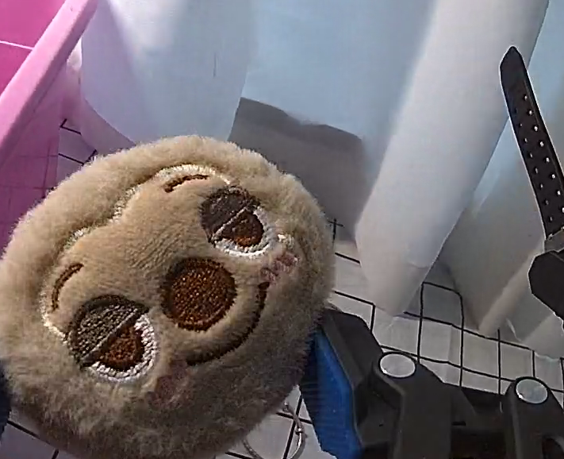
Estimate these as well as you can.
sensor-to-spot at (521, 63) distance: 192 mm
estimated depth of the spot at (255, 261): 93 mm
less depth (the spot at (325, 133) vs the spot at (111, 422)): the spot at (111, 422)
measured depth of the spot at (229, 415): 89 mm
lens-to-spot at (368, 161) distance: 407 mm
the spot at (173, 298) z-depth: 87 mm
